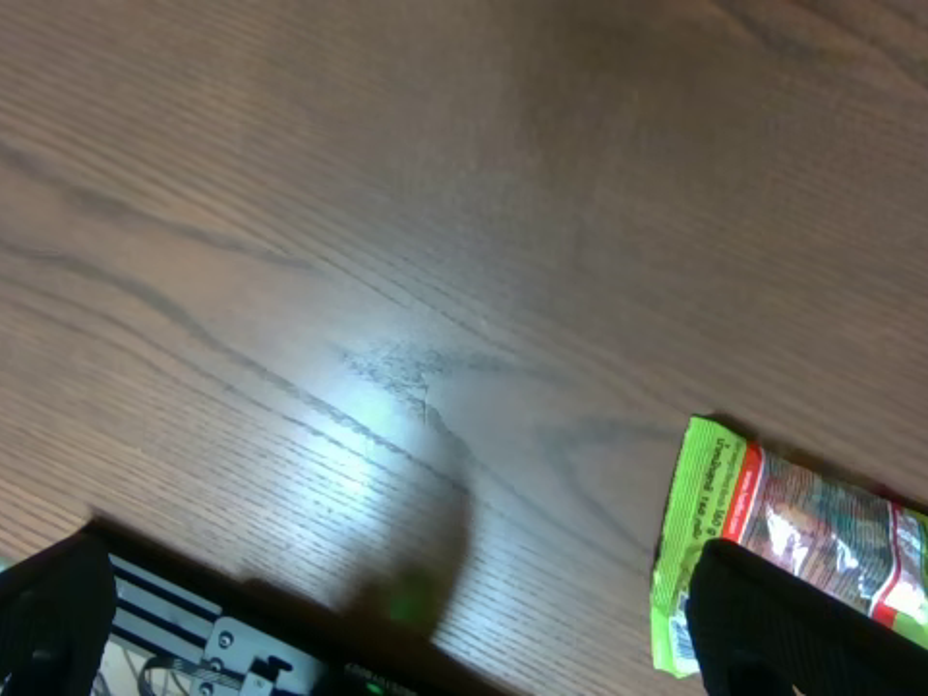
Operator: How far is the green packet near x=917, y=571 displaced vertically from the end effector's aim, in the end effector frame?
Robot: 5.8 inches down
Operator: What advance is still needed to bring the fingertips level with the green packet near x=917, y=571?
Robot: approximately 5.7 inches
Operator: If you want to line up with the green packet near x=917, y=571, is it a left or a right move?
Robot: right
